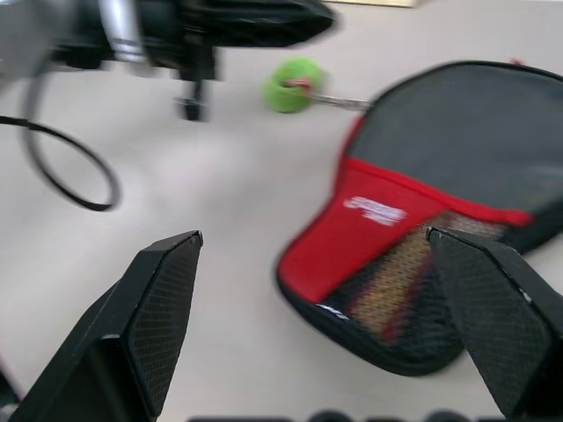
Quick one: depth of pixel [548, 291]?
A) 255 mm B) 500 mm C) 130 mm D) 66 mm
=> D) 66 mm
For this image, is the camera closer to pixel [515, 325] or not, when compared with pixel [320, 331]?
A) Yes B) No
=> A) Yes
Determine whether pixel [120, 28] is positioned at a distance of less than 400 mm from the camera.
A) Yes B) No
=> A) Yes
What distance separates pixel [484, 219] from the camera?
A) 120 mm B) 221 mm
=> B) 221 mm
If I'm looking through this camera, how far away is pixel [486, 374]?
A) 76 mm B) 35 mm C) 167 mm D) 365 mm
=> A) 76 mm
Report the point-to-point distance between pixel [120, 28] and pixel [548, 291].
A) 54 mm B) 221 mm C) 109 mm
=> B) 221 mm
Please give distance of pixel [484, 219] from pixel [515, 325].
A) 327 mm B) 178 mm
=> B) 178 mm
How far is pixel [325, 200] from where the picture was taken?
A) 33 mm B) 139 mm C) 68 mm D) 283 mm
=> D) 283 mm
